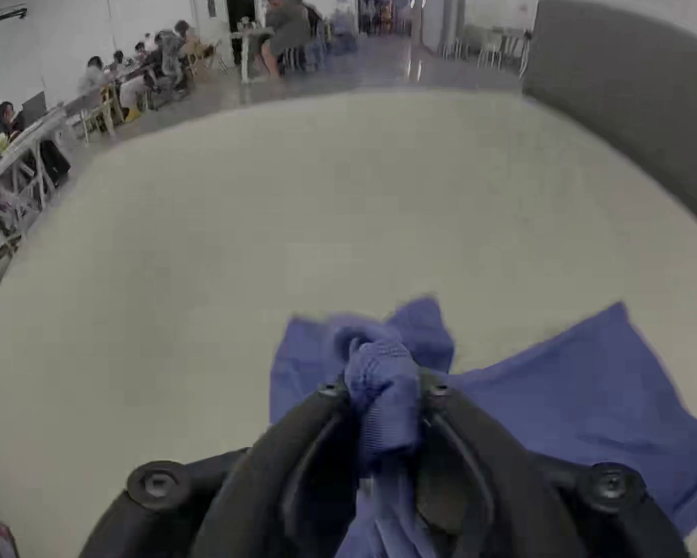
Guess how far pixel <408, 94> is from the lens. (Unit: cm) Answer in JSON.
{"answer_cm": 90.9}
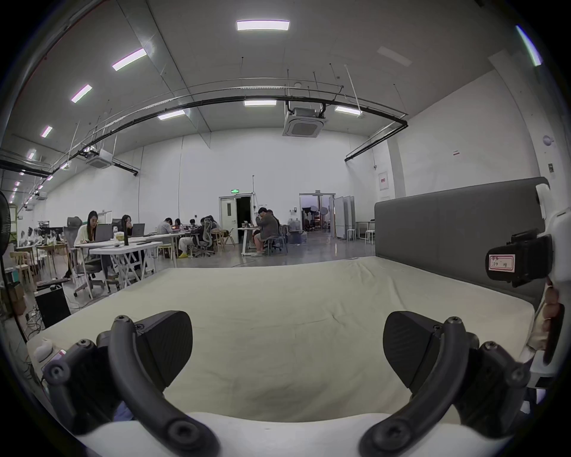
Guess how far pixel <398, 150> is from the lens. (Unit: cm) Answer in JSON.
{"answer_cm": 664.1}
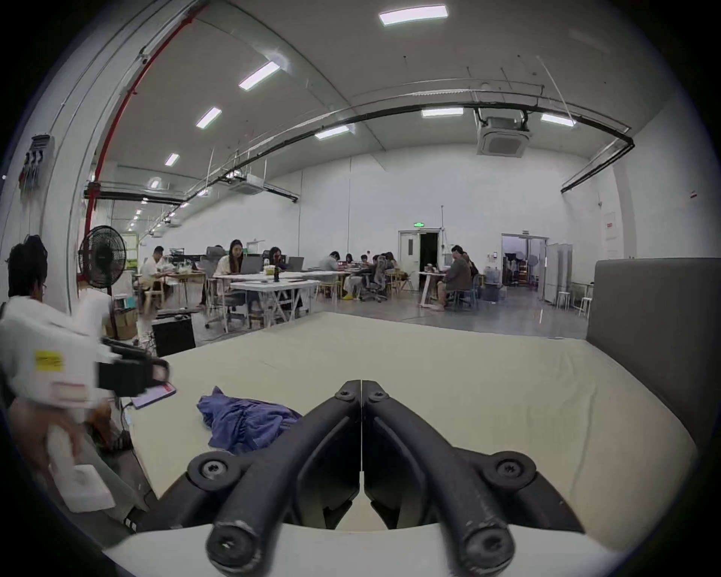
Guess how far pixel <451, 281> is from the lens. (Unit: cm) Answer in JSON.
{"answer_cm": 390.6}
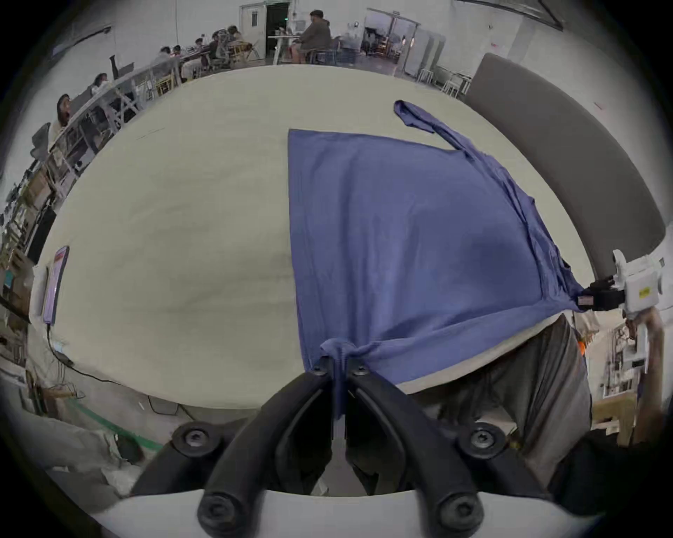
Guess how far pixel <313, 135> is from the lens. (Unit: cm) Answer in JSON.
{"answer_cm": 28.5}
